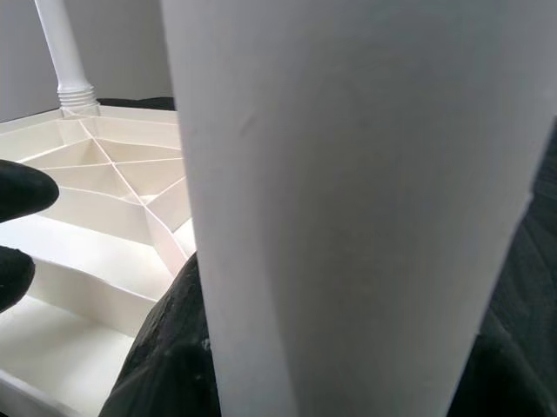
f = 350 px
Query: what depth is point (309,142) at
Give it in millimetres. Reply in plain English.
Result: The camera is separated from point (309,142) by 48 mm.
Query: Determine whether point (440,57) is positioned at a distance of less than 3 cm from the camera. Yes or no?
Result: no
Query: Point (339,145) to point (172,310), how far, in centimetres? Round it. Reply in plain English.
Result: A string stretched from point (339,145) to point (172,310) would measure 4 cm.
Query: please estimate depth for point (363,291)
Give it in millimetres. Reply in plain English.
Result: Point (363,291) sits 55 mm from the camera.
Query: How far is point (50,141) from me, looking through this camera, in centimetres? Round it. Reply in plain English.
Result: Point (50,141) lies at roughly 45 cm from the camera.
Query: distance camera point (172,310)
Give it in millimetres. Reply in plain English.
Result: Point (172,310) sits 64 mm from the camera.
